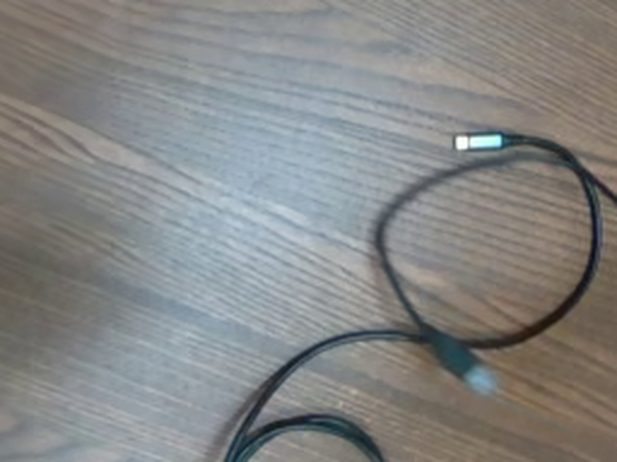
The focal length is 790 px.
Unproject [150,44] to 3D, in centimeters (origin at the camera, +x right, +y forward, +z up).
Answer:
(-8.8, 43.2, 10.4)

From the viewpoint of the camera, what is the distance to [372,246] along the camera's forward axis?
0.47 metres

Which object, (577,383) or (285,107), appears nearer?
(285,107)

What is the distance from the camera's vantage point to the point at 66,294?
1.395 feet

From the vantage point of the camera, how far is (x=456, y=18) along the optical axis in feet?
1.58

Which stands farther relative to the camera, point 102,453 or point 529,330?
point 529,330

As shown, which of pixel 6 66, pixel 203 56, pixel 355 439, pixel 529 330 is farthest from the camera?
pixel 529 330

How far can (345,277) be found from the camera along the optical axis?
0.47m

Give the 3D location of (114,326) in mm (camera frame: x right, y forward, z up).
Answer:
(-108, 433, -53)

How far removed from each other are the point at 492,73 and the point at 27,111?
10.92 inches

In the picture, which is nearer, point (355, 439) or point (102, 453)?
point (102, 453)

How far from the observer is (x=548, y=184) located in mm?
502

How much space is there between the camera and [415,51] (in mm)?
475

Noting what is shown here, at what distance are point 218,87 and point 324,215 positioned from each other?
0.10m

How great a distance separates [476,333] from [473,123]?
0.13 m

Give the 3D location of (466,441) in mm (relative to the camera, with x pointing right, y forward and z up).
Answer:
(97, 494, -131)

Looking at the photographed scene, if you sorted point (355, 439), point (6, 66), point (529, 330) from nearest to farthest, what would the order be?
point (6, 66) → point (355, 439) → point (529, 330)

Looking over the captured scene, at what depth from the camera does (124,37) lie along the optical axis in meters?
0.43

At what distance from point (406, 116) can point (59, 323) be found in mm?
235

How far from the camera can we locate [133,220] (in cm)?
43.3

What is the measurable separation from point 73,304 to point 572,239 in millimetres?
310

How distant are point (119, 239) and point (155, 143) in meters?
0.06

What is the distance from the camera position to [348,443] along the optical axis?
0.47 meters
